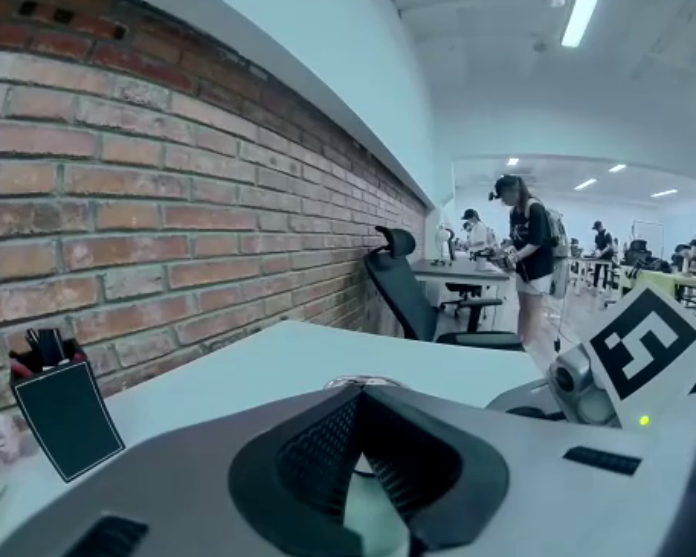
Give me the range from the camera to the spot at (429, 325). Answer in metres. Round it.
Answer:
1.22
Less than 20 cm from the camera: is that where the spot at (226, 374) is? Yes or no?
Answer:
no
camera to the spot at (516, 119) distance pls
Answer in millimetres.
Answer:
2368
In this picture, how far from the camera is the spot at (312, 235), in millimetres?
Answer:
821
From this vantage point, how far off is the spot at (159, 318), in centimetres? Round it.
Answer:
39
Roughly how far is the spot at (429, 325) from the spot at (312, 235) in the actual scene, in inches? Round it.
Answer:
32
